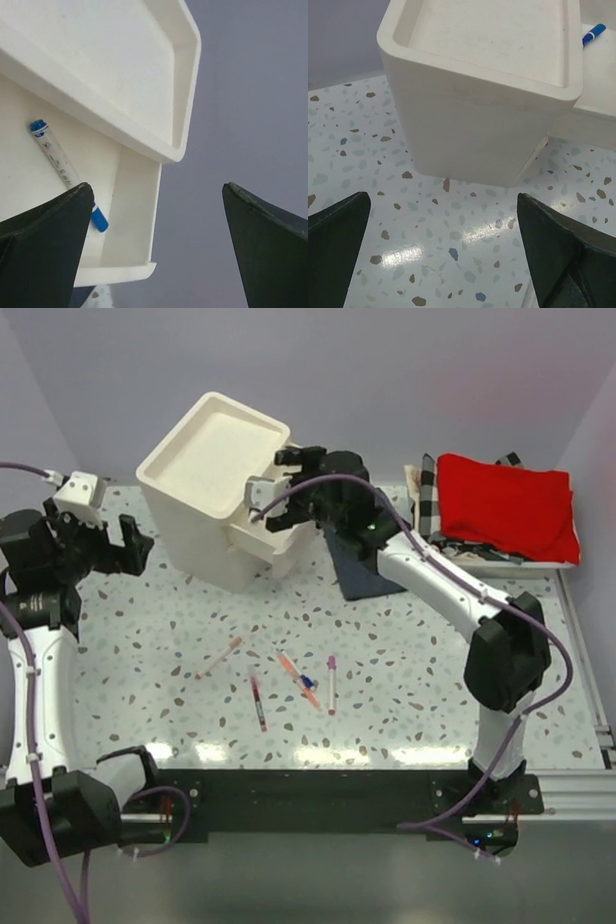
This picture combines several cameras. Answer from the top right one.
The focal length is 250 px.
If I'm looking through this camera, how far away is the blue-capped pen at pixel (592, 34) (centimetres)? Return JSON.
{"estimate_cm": 39.7}
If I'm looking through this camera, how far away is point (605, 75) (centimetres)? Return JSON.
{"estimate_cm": 36.9}
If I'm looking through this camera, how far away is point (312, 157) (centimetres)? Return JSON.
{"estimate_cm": 46.4}
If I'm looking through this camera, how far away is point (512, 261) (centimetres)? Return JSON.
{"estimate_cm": 40.3}
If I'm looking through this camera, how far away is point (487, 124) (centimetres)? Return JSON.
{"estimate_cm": 28.1}
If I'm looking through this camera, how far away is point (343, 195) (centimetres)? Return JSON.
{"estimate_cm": 43.6}
